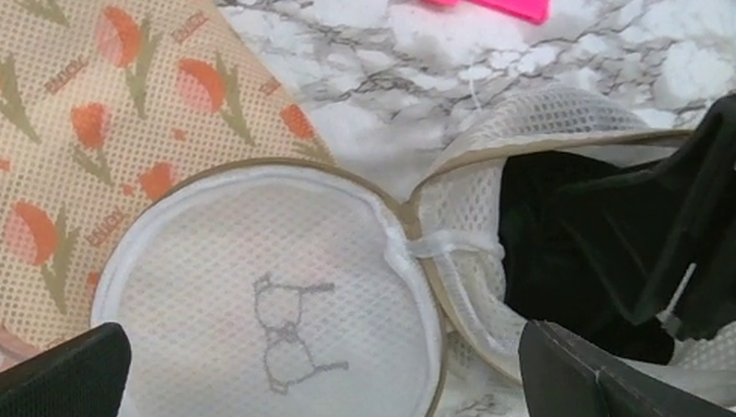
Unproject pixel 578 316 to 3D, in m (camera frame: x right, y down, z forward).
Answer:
(0.108, 0.056, 0.332)

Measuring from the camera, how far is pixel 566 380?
116 mm

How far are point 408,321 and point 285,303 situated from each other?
0.06m

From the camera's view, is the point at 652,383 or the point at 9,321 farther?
the point at 9,321

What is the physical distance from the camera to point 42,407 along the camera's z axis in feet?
0.34

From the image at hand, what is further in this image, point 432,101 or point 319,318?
point 432,101

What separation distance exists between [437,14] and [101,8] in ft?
0.64

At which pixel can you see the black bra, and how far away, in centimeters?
[532, 208], 32.9 centimeters

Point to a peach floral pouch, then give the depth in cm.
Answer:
[12, 80], 29.8 cm

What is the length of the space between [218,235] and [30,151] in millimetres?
97

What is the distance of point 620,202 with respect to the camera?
272 mm

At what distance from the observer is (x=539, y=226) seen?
12.95 inches

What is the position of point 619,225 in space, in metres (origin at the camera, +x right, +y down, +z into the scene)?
(0.105, 0.007, 0.275)

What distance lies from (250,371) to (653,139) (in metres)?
0.21

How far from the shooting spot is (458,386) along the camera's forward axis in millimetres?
380

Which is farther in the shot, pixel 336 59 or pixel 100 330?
pixel 336 59

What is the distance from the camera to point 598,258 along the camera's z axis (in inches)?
11.45

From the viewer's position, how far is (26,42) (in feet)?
1.00

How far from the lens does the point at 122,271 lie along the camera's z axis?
27.9 centimetres
